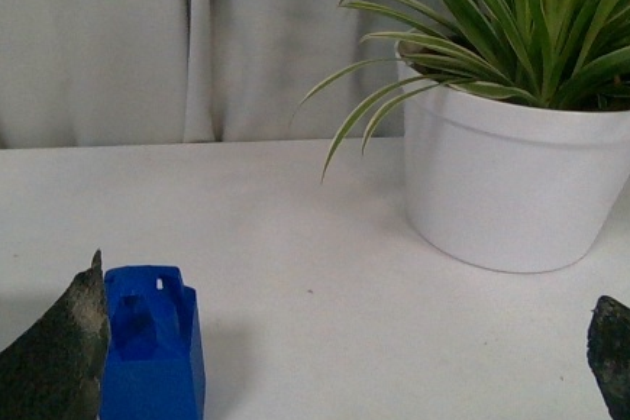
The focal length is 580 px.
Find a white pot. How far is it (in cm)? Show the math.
Position in the image: (513, 186)
Edge pixels: (405, 175), (622, 186)
Size in pixels = sqrt((622 - 405)^2 + (186 - 175)^2) = 217 px
True size: about 14.3 cm
Distance from the camera = focal length * true size / size in pixels = 580 * 14.3 / 217 = 38.2 cm
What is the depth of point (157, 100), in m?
0.542
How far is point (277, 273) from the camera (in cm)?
40.4
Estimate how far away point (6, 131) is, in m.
0.563
